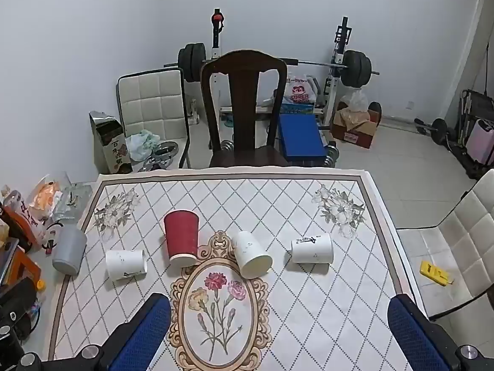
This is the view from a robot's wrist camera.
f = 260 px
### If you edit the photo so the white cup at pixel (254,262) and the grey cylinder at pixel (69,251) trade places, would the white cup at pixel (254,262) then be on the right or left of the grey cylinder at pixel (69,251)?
Left

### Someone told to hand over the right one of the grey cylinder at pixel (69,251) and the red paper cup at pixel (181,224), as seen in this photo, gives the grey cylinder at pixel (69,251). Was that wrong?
Yes

